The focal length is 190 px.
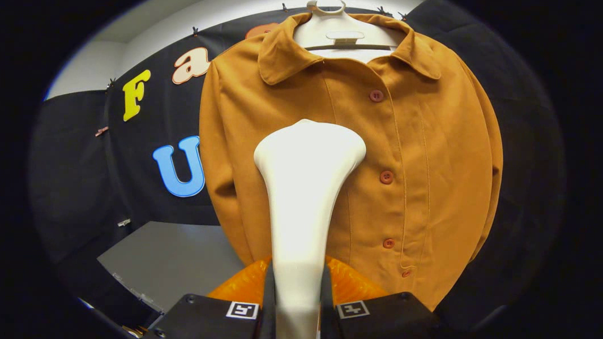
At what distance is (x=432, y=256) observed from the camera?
19.6 cm

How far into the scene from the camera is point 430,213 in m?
0.194

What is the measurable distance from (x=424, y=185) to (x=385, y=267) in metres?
0.144

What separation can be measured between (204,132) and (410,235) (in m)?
0.323

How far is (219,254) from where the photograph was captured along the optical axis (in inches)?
12.04

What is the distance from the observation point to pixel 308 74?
18.2 centimetres

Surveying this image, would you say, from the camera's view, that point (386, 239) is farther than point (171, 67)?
No

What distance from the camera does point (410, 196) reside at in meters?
0.195

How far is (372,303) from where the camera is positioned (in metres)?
0.059

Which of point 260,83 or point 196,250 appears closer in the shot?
point 260,83

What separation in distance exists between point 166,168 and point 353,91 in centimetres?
95.9

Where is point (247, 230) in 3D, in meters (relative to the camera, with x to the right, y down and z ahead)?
(-0.073, 0.093, 0.227)

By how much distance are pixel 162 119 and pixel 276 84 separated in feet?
2.840

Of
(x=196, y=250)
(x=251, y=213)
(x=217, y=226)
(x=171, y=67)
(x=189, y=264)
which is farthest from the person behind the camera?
(x=171, y=67)

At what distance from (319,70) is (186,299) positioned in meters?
0.244

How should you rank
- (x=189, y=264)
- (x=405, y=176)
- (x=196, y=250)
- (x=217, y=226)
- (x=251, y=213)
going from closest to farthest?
(x=405, y=176)
(x=251, y=213)
(x=189, y=264)
(x=196, y=250)
(x=217, y=226)

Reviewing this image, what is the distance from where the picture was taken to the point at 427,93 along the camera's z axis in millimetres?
168

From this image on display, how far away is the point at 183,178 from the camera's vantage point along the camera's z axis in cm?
78.6

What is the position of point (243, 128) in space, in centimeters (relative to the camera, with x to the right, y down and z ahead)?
(-6.9, -5.8, 21.1)

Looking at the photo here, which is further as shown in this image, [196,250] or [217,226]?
[217,226]

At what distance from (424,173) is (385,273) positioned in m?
0.172

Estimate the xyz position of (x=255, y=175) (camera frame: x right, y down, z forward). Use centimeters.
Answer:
(-5.5, 0.7, 21.5)

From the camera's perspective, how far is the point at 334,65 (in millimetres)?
169
